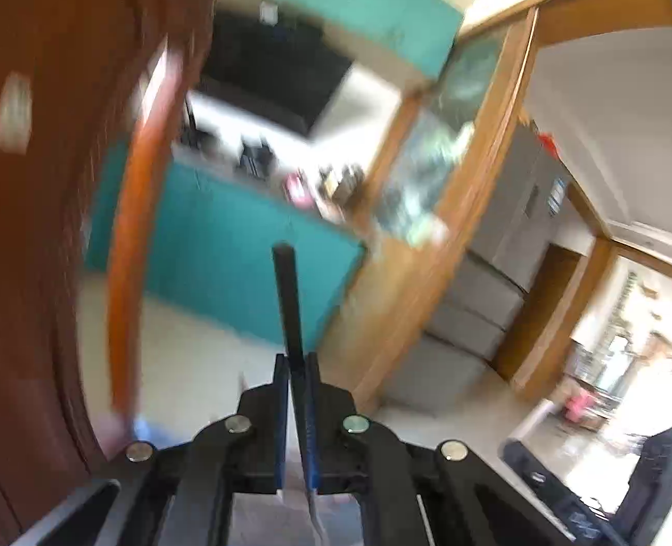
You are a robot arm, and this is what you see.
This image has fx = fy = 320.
1. What's the depth of the spot at (x=469, y=189) in this frame?
1.02 meters
2. Depth estimate for the spot at (x=258, y=184), please.
1.47 meters
3. How far is the spot at (x=413, y=312) to the spot at (x=493, y=291)?
0.94 meters
